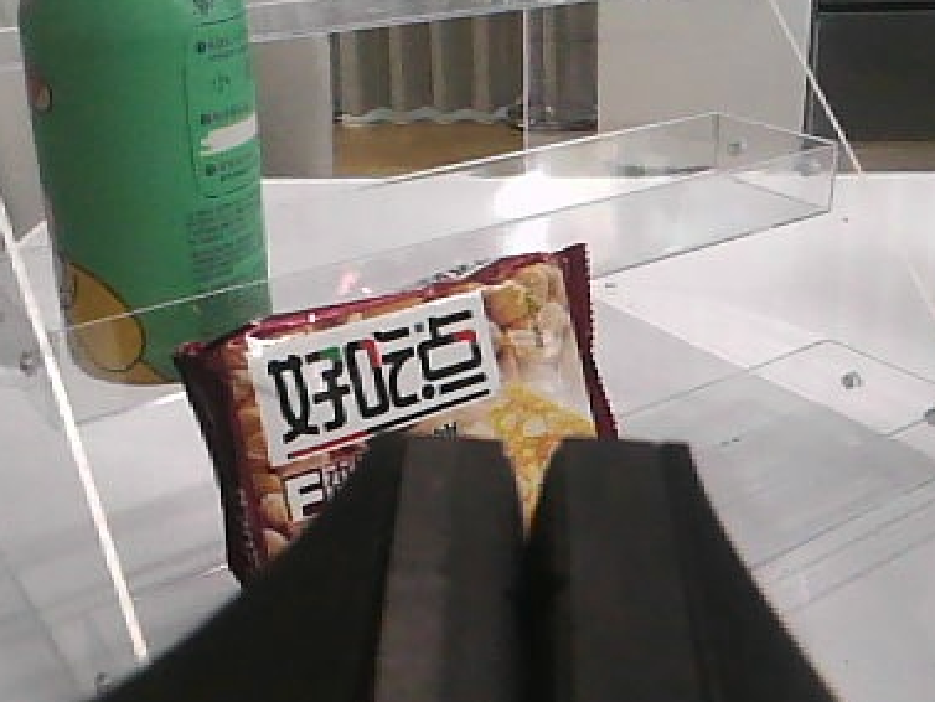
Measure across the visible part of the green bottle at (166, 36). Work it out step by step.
Actual size ≈ 6.4 cm
Edges: (23, 53), (247, 27)
Apparent size = sqrt((247 - 23)^2 + (53 - 27)^2) = 226 px
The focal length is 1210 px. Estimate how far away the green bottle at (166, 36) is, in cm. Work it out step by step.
Depth = focal length * actual size / apparent size = 1210 * 6.4 / 226 = 34.3 cm
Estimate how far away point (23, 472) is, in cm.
53.1
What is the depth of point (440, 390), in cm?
37.8
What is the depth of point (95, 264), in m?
0.367
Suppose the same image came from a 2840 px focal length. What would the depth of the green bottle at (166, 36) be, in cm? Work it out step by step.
Depth = focal length * actual size / apparent size = 2840 * 6.4 / 226 = 80.4 cm
